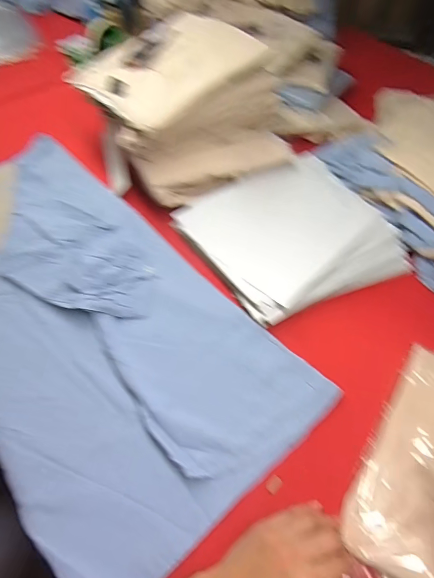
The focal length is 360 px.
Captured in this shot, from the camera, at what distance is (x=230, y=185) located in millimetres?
613

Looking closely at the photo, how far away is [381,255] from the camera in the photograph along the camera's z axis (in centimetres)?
54.7

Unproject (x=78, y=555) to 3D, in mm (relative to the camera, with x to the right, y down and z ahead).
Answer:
(-136, 262, 358)

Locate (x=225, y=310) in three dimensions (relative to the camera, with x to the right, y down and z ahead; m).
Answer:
(0.012, 0.030, 0.500)

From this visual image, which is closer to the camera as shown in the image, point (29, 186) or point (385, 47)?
point (29, 186)

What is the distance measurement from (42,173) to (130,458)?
49.4 centimetres

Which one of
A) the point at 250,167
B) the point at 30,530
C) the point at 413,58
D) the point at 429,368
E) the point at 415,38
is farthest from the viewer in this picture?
the point at 415,38

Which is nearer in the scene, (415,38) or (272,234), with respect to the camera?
(272,234)

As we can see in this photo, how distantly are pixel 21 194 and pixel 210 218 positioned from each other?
31.1 cm

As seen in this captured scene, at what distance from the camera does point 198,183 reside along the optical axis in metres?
0.606

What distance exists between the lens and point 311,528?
34.2 centimetres

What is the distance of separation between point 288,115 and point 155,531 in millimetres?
718

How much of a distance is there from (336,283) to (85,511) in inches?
15.98

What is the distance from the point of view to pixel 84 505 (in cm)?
38.3

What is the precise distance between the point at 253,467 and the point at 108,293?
0.952 ft

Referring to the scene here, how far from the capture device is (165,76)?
543 mm

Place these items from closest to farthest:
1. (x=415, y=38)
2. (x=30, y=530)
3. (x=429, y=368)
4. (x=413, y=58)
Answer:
(x=30, y=530) → (x=429, y=368) → (x=413, y=58) → (x=415, y=38)

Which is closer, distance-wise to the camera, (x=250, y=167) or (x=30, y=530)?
(x=30, y=530)

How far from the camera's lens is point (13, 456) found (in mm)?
403

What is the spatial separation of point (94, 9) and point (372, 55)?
2.534ft

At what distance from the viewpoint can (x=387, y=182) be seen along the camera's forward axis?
0.576 m

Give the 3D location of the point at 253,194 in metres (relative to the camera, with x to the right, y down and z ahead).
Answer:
(0.061, -0.158, 0.608)

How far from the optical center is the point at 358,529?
0.368m
